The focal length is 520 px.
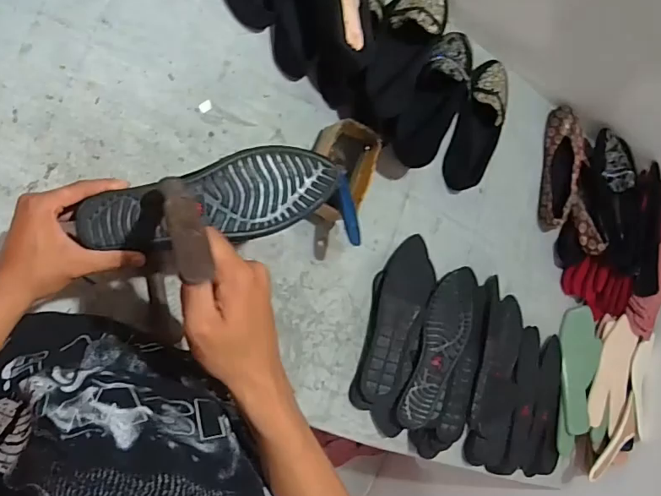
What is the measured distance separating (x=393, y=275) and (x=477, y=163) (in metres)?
0.24

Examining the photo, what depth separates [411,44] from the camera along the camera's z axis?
69.6cm

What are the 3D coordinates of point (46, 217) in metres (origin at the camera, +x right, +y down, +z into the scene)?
(-0.238, -0.030, 0.394)

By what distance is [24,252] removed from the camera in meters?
0.38

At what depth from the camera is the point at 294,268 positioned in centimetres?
70.5

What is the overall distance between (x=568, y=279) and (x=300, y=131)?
0.61 metres

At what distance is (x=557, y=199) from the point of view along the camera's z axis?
2.868ft

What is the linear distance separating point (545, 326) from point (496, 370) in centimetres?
16.8

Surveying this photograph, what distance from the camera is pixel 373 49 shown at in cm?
66.0

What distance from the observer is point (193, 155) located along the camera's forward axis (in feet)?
2.11

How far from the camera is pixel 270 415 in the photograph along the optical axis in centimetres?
38.5

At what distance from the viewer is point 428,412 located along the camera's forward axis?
74.2 centimetres

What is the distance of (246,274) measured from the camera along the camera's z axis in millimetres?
378

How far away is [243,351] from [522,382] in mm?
680

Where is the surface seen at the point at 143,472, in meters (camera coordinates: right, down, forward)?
(-0.108, 0.137, 0.280)

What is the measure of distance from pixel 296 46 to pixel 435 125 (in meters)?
0.23

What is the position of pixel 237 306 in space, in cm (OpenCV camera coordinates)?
(-6.7, 4.2, 36.6)
